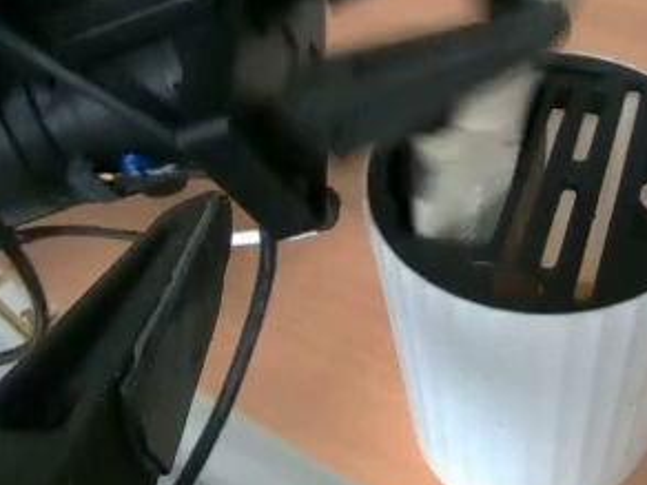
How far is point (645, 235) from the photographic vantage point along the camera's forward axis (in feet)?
0.871

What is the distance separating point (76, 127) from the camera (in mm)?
240

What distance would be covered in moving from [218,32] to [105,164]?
0.215ft

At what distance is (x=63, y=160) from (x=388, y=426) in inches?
10.92

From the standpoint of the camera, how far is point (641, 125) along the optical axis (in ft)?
0.948

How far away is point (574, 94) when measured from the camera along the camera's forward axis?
0.306 metres

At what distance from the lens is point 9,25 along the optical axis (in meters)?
0.229

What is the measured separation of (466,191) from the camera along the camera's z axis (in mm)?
291

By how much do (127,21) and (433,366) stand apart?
0.591 feet

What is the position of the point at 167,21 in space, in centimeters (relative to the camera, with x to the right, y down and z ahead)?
(-4.5, -6.6, 22.4)

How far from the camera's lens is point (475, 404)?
30.9 centimetres

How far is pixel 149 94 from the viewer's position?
231 mm

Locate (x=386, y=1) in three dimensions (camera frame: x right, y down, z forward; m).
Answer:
(0.067, -0.251, 0.741)

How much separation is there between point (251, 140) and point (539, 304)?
5.12 inches

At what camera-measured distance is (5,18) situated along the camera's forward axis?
0.760 ft

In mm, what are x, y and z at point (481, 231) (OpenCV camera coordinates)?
(67, -4, 294)

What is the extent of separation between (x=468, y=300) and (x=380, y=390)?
220 mm
